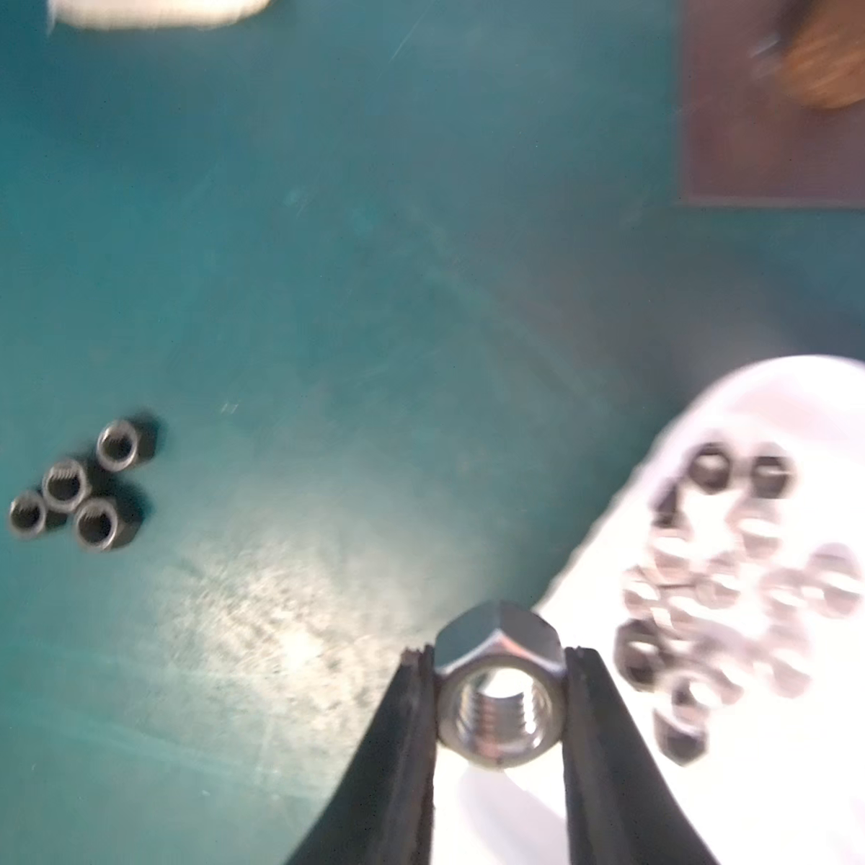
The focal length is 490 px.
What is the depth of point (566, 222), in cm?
24.7
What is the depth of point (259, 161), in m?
0.257
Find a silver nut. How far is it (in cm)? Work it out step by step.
Location: (497, 650)
Edges: (439, 688), (562, 681)
Span in pixels = sqrt((562 - 439)^2 + (688 - 681)^2) = 123 px
Actual span ≈ 2.1 cm
Distance = focal length * actual span / span in pixels = 490 * 2.1 / 123 = 8.4 cm
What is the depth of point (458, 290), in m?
0.246
